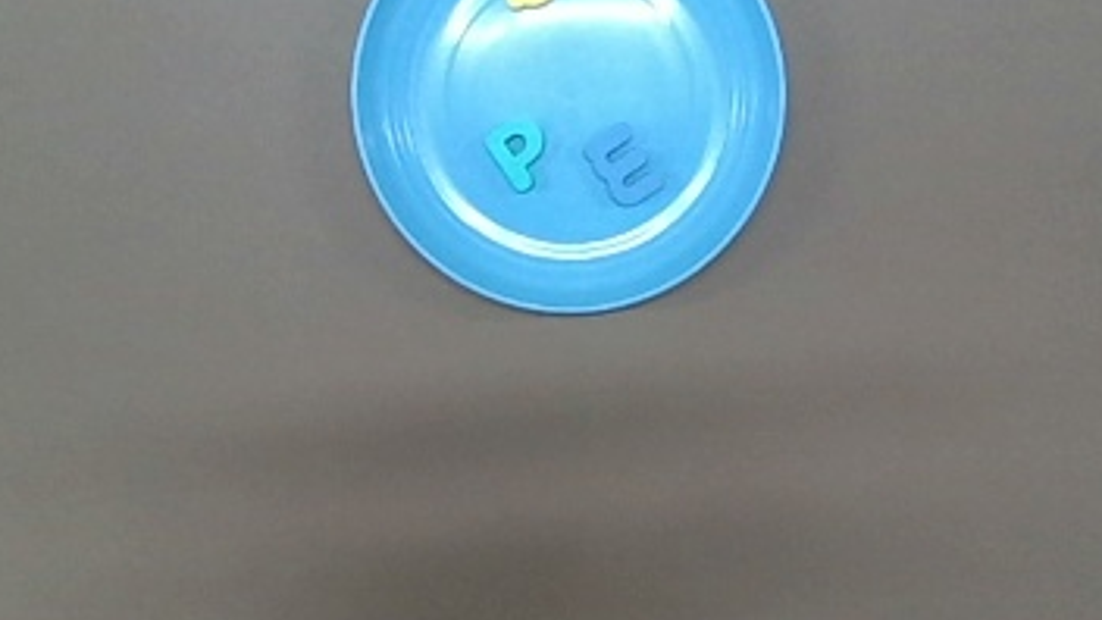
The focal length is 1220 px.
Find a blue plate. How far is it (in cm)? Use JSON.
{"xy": [424, 195], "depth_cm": 56.4}
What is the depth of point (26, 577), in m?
0.596
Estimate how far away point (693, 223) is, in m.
0.571
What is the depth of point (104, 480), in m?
0.591
